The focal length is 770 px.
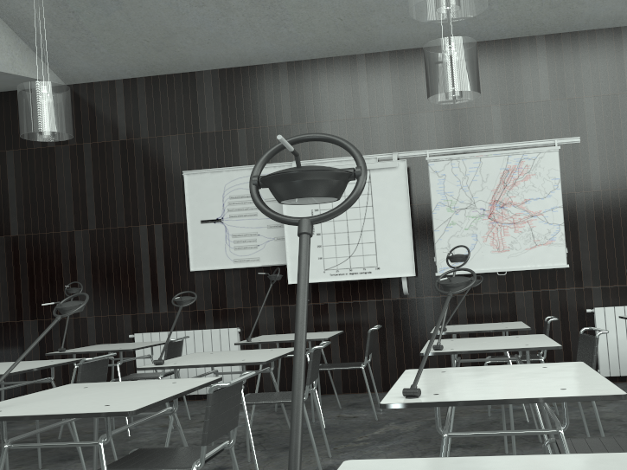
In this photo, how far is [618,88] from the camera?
697 centimetres

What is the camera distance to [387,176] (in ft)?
23.3

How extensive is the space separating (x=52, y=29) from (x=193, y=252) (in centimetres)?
239

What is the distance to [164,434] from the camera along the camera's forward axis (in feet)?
18.9

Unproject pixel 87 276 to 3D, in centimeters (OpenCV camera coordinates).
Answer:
(-226, 42, 783)

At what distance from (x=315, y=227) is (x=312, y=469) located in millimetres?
3230

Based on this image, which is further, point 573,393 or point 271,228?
point 271,228

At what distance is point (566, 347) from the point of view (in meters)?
6.88

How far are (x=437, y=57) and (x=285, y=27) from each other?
240cm

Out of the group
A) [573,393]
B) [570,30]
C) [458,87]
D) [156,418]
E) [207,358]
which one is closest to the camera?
[573,393]

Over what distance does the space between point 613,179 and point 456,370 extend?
4.66 m

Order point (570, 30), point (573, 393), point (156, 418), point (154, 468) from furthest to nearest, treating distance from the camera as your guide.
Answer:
point (570, 30)
point (156, 418)
point (154, 468)
point (573, 393)

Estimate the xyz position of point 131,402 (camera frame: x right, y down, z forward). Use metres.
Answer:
(-0.62, 0.57, 2.62)

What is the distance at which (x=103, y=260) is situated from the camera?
781 centimetres

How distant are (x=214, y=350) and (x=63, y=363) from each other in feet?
8.96

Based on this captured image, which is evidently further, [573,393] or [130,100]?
[130,100]

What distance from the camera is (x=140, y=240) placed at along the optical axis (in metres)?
7.75

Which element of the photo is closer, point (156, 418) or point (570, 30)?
point (156, 418)

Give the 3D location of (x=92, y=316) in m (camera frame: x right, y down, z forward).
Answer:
(-2.21, 0.82, 7.79)

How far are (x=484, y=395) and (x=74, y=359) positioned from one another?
346 cm

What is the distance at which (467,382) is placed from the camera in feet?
8.40

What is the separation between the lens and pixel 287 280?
7.42m

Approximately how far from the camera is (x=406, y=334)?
23.5 ft
